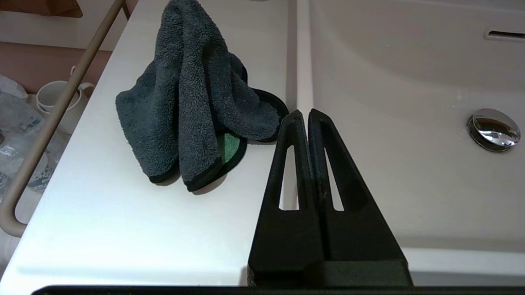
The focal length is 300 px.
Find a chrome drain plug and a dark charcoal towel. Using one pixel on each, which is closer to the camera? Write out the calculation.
Chrome drain plug: pixel (494, 130), depth ~ 38.5 cm
Dark charcoal towel: pixel (191, 101), depth ~ 23.3 cm
Compare the depths: 23.3 < 38.5
Answer: dark charcoal towel
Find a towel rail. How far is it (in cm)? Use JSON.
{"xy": [11, 225], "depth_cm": 25.2}
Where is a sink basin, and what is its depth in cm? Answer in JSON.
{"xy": [412, 67], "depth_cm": 44.0}
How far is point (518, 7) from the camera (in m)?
0.386
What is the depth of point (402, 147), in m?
0.370
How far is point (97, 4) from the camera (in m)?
0.574
